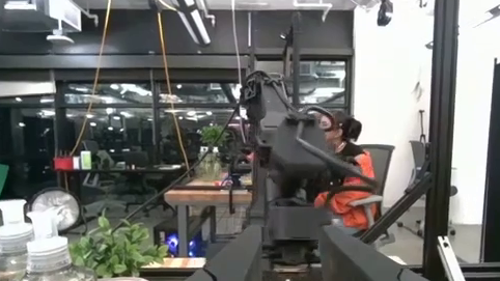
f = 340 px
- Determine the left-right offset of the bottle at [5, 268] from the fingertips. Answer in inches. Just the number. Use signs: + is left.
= +8.6
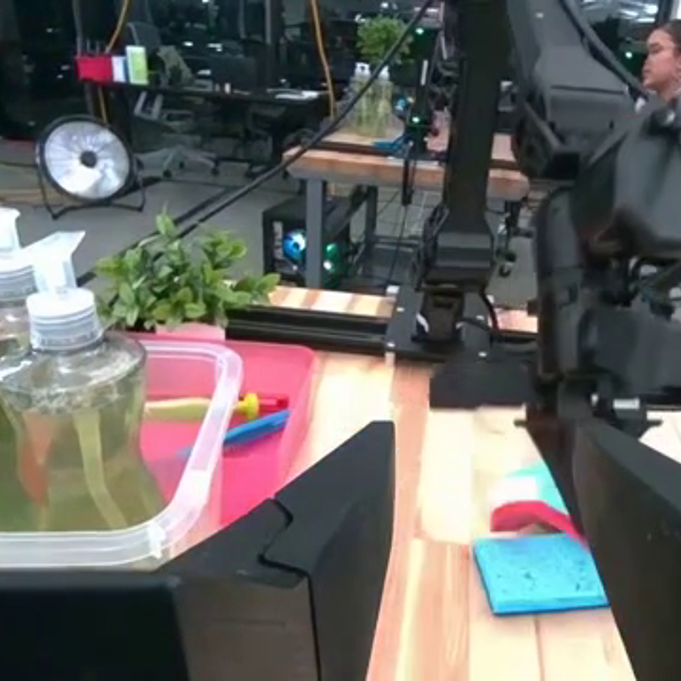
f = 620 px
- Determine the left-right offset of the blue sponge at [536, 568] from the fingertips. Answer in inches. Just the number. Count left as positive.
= -2.4
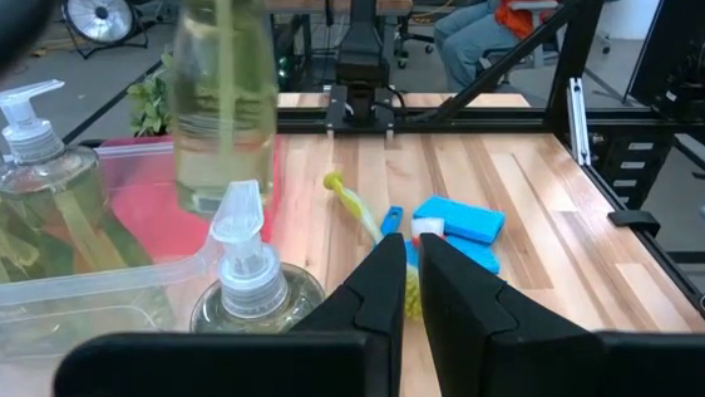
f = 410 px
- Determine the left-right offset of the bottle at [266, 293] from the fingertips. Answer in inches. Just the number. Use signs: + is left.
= +2.2
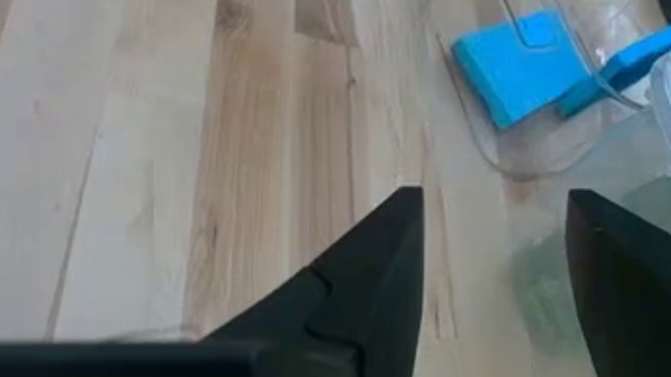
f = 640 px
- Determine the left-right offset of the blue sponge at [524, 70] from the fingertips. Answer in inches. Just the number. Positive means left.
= -1.9
